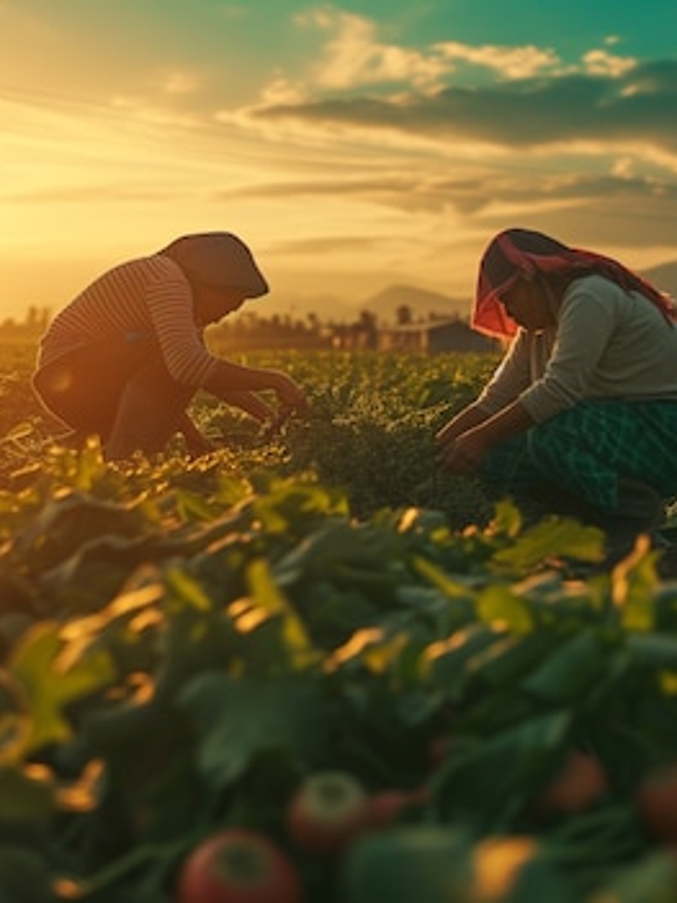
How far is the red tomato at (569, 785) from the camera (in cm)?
159.9
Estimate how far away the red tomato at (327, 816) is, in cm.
150.0
